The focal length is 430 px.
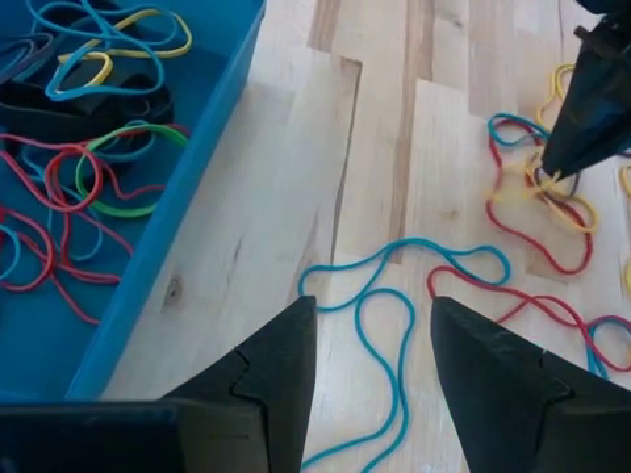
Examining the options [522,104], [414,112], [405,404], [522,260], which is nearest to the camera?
[405,404]

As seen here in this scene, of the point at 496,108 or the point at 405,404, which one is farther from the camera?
the point at 496,108

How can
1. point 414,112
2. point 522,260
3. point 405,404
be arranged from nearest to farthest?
point 405,404
point 522,260
point 414,112

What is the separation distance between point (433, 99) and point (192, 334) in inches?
9.39

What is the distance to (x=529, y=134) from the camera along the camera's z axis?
1.065 feet

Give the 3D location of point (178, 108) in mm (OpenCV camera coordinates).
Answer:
(-86, -81, 273)

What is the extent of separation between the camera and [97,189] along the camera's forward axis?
0.21 meters

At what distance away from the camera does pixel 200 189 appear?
0.26 metres

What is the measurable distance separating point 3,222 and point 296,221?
152mm

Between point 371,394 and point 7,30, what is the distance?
311 millimetres

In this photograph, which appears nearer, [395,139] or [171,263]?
[171,263]

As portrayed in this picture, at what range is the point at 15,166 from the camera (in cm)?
22.3

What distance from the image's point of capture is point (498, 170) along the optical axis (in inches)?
12.07

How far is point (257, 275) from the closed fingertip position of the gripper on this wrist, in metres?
0.15

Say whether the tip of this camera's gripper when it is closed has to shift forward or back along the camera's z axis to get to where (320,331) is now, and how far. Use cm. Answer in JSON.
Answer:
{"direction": "forward", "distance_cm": 13.1}

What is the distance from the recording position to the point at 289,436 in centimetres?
7.3

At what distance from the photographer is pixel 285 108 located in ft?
0.96

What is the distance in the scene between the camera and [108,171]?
23.5 centimetres

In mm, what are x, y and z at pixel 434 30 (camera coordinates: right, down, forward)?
(99, -171, 349)

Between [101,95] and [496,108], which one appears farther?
[496,108]

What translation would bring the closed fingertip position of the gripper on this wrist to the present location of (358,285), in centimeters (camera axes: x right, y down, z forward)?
(1.0, 0.9, 14.5)

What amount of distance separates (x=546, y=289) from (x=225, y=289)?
0.21 m

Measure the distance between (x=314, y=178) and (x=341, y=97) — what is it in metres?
0.07

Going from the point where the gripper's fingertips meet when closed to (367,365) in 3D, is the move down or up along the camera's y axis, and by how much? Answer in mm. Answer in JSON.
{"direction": "down", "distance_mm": 53}

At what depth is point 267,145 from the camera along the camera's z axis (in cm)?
27.9

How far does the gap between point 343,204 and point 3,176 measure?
0.19 metres

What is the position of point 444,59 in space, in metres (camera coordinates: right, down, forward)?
(0.105, -0.143, 0.338)
